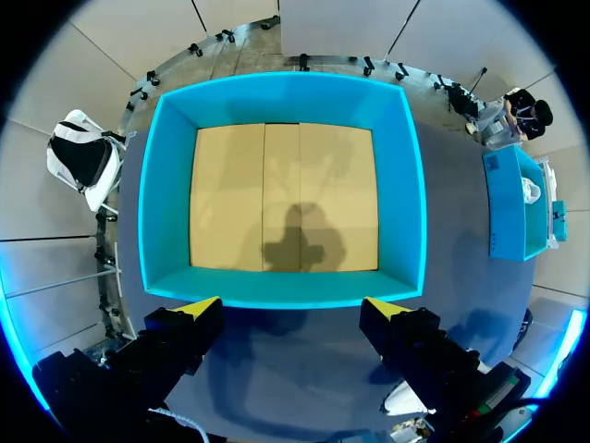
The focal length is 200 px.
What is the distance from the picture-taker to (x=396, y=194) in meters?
0.273

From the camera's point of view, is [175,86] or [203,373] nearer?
[203,373]

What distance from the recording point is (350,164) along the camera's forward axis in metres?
0.342

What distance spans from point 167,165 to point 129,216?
0.711ft

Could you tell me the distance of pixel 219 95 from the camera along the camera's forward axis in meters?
0.241

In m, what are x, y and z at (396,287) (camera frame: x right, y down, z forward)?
(0.138, 0.088, 0.230)

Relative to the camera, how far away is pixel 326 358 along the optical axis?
337 millimetres

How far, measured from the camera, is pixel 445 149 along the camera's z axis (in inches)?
13.99

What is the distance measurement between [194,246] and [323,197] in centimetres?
25.5

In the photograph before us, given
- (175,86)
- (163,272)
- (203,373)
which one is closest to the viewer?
(163,272)

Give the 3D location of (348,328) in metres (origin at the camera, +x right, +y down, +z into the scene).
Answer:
(0.107, 0.214, 0.339)

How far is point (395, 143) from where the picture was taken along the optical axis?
25.9cm

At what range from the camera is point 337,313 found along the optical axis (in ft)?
1.115

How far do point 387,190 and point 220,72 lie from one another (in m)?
1.543

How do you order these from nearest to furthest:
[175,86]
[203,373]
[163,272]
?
[163,272], [203,373], [175,86]

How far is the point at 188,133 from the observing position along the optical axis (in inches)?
12.00

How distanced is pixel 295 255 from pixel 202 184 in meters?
0.217

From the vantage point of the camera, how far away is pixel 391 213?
0.292 m

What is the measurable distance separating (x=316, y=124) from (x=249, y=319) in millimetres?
398

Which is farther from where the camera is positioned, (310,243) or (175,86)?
(175,86)

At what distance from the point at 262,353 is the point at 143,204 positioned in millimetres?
352

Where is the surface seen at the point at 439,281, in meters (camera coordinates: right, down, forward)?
(0.335, 0.136, 0.346)

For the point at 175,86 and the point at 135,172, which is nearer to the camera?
the point at 135,172
